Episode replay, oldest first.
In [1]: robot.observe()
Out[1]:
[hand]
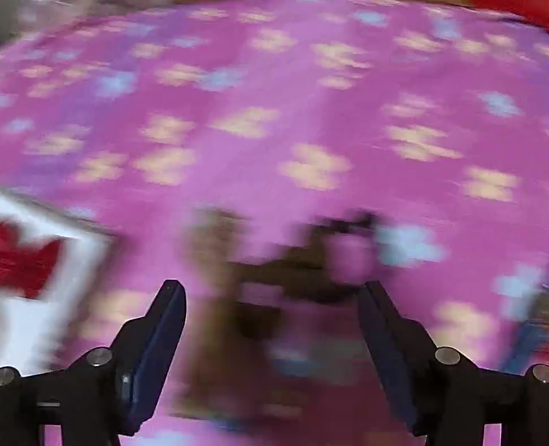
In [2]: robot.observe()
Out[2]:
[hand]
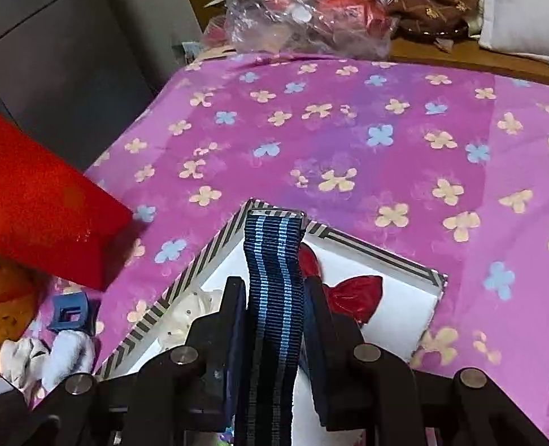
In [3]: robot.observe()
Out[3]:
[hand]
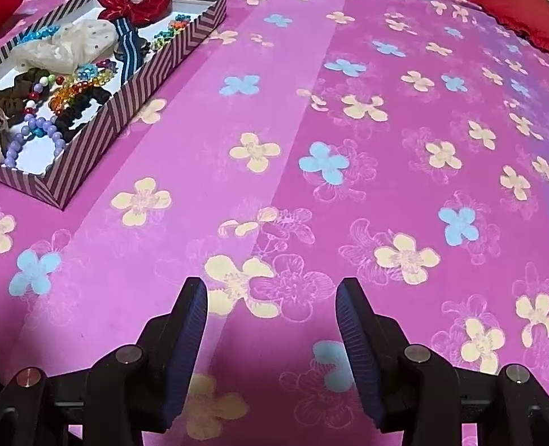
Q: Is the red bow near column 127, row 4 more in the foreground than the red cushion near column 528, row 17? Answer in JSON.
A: {"result": true}
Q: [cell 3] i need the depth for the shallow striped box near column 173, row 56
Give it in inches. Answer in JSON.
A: {"result_in": 11.8}
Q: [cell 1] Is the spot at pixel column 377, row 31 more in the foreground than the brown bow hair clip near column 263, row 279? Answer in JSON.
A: {"result": false}
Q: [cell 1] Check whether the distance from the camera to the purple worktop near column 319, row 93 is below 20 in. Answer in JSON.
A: {"result": true}
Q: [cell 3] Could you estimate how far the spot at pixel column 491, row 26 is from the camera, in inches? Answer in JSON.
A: {"result_in": 21.4}
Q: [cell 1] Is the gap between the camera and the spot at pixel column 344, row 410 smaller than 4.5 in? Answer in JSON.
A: {"result": false}
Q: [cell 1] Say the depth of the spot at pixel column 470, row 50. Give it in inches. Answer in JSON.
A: {"result_in": 12.8}
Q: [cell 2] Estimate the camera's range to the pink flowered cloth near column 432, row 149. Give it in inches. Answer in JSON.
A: {"result_in": 16.4}
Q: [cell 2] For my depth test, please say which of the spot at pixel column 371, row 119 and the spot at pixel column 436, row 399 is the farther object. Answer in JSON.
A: {"result": "spot at pixel column 371, row 119"}
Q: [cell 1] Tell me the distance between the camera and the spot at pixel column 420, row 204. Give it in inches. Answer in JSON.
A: {"result_in": 9.6}
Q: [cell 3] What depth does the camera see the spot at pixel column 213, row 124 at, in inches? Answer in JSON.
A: {"result_in": 10.9}
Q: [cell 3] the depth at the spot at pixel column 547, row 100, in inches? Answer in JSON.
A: {"result_in": 15.6}
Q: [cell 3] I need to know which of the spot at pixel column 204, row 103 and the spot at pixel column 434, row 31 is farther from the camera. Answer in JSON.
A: {"result": "spot at pixel column 434, row 31"}
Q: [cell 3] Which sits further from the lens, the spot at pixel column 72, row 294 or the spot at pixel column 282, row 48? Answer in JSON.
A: {"result": "spot at pixel column 282, row 48"}
